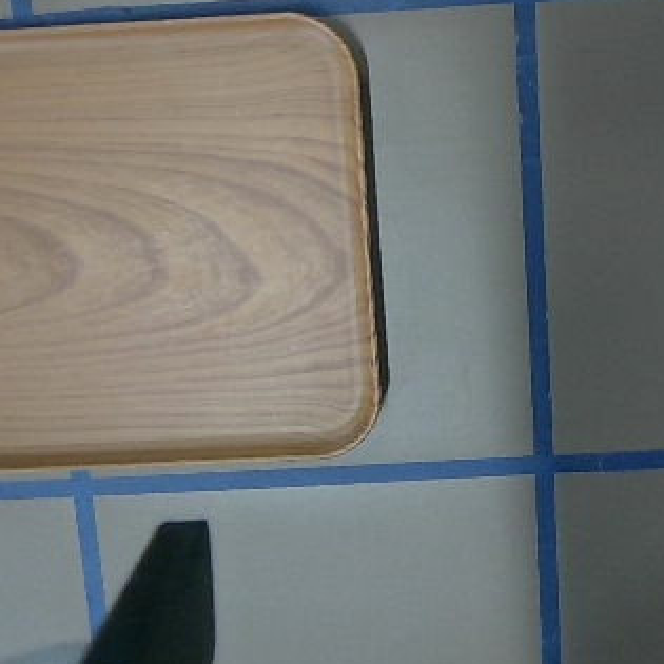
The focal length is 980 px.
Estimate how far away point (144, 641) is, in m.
0.115
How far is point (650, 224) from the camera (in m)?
0.486
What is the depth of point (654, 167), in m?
0.481
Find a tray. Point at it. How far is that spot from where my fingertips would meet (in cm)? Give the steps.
Where the fingertips would meet: at (503, 542), depth ≈ 16.0 cm
Tray: at (72, 245), depth ≈ 49.2 cm
Forward = object depth - fingertip depth = 49.2 - 16.0 = 33.2 cm
Right of the fingertips ≈ -19.1 cm
Down from the fingertips ≈ -3.0 cm
Distance = sqrt(forward^2 + right^2 + down^2) = sqrt(33.2^2 + (-19.1)^2 + (-3.0)^2) = 38.4 cm
